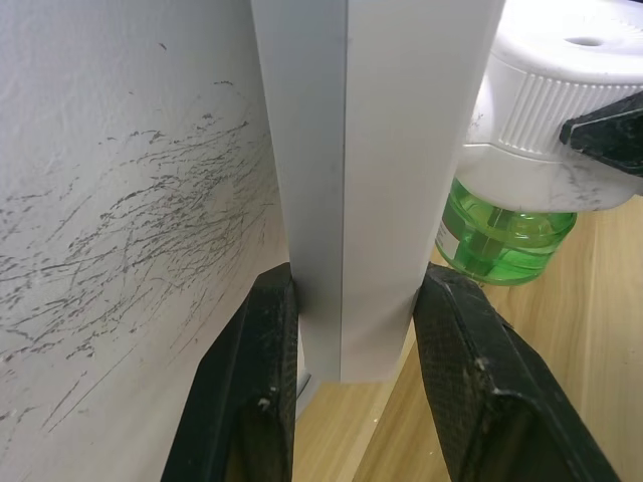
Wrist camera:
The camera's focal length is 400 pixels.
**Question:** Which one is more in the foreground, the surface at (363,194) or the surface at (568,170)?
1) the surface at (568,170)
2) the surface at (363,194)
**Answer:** 2) the surface at (363,194)

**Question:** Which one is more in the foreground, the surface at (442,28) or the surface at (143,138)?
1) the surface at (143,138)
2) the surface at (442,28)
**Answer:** 2) the surface at (442,28)

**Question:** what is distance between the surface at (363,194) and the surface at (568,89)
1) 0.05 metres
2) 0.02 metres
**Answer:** 1) 0.05 metres

